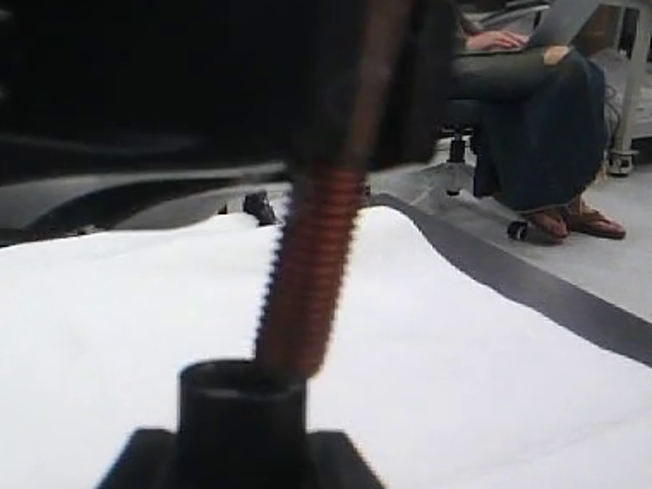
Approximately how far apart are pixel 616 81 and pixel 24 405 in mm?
3428

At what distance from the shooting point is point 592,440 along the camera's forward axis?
458 millimetres

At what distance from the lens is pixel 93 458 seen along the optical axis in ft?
1.372

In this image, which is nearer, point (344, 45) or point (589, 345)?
point (344, 45)

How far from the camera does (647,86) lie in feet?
11.763

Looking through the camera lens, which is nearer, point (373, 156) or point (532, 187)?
point (373, 156)

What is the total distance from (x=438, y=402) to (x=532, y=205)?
235.6 cm

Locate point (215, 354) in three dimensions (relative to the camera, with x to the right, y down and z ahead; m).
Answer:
(-0.069, 0.069, 0.523)

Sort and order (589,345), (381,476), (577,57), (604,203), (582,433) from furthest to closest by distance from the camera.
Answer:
(604,203) → (577,57) → (589,345) → (582,433) → (381,476)

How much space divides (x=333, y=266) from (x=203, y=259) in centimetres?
56.8

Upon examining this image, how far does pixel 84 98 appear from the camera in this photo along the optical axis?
11.2cm

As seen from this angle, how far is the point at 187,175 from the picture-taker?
108mm

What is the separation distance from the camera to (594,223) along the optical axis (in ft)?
9.579

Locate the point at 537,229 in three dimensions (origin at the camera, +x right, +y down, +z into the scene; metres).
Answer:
(0.700, -0.050, 2.894)

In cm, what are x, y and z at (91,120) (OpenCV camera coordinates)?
(-3.2, -1.7, 11.2)

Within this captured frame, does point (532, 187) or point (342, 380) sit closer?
point (342, 380)

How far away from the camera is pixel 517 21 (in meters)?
3.336

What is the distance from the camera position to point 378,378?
19.95 inches

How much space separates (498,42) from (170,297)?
8.166 ft

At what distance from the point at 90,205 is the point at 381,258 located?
20.87 inches

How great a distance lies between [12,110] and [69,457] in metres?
0.337

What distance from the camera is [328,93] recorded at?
10.0 centimetres

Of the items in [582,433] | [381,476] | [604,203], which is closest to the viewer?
[381,476]
